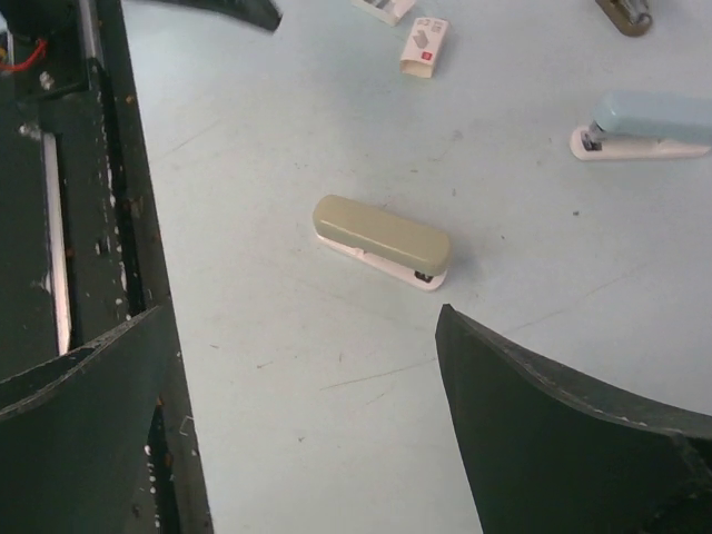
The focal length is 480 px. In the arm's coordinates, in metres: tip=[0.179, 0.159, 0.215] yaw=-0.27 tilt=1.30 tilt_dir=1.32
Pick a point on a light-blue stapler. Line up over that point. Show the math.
Light-blue stapler: pixel (650, 125)
Spot straight below the gripper: (326, 406)
Error right in the picture ≈ 0.243 m
Error up in the picture ≈ 0.190 m
Picture right, in the arm's axes = (cos(yaw), sin(yaw)) = (cos(-0.27), sin(-0.27)) = (0.964, -0.267)
Picture up, in the arm's axes = (-sin(yaw), cos(yaw)) = (0.267, 0.964)
Move = error right × picture right + error up × picture up = 0.243 × (0.964, -0.267) + 0.190 × (0.267, 0.964) = (0.285, 0.118) m
New position = tip + move = (0.179, 0.159) + (0.285, 0.118) = (0.464, 0.277) m
Distance to move = √(0.285² + 0.118²) = 0.308 m
Already lined up (within 0.02 m)? 0.308 ≥ 0.02, so no
